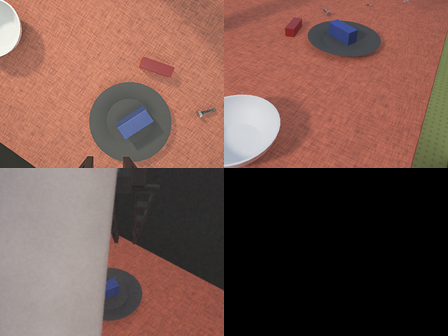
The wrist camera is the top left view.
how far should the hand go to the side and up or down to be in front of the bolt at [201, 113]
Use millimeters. 193 millimetres to the right, 1 millimetre up.
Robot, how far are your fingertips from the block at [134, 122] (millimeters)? 169 millimetres.
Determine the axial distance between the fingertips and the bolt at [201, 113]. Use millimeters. 178 millimetres.
